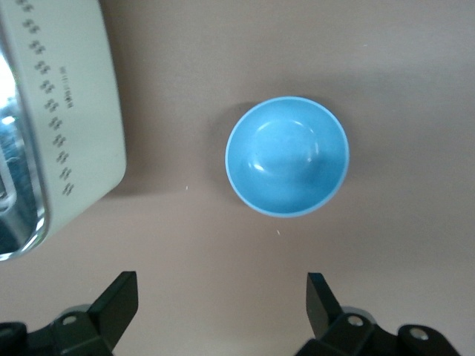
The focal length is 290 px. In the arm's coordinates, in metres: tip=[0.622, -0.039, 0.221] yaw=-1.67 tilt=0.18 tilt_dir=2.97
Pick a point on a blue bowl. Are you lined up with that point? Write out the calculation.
Blue bowl: pixel (287, 151)
Where the gripper would land: (233, 184)
Error right in the image ≈ 0.068 m
Error up in the image ≈ 0.045 m
Image right, in the arm's axes = (cos(yaw), sin(yaw)) = (cos(-1.67), sin(-1.67)) = (-0.099, -0.995)
Image up, in the arm's axes = (-sin(yaw), cos(yaw)) = (0.995, -0.099)
Move = error right · image right + error up · image up = 0.068 · (-0.099, -0.995) + 0.045 · (0.995, -0.099) = (0.038, -0.072) m
Target = tip + move = (0.622, -0.039) + (0.038, -0.072) = (0.660, -0.111) m
Length of the move = √(0.038² + (-0.072)²) = 0.081 m
Lined up (within 0.02 m)? 0.081 ≥ 0.02, so no
